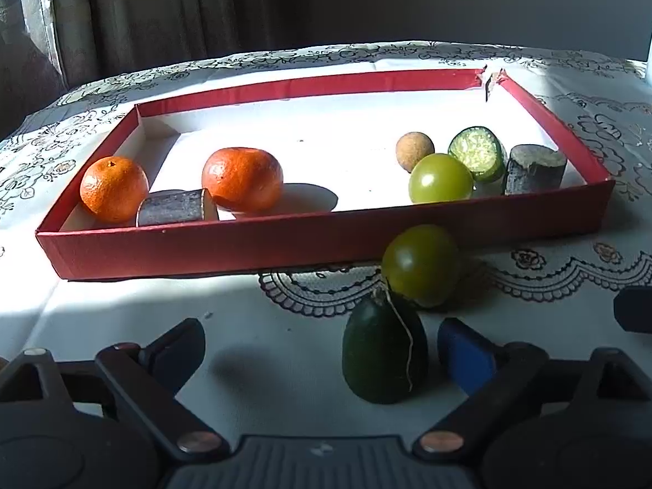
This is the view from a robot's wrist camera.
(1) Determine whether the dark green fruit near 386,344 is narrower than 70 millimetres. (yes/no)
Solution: Yes
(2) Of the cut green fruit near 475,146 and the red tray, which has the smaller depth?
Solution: In this photo, of the cut green fruit near 475,146 and the red tray, the one closer to the camera is the red tray.
